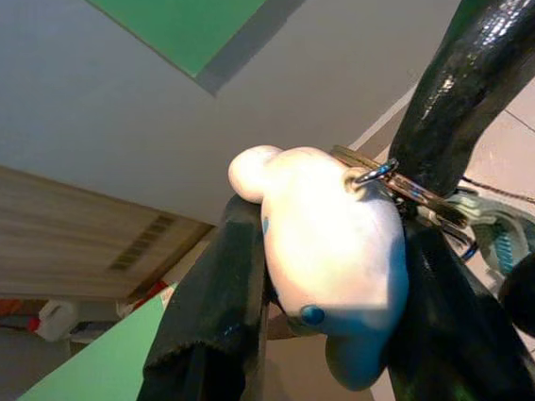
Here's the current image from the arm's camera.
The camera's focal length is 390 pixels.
Prompt: Quick one: is the white plush charm under 1 cm wide?
Response: No.

Prompt: How far from the camera would you say the white plush charm is? Answer in cm. Digits only.
Response: 6

Prompt: What's the overall length of the white plush charm? Answer in cm. Digits only.
Response: 4

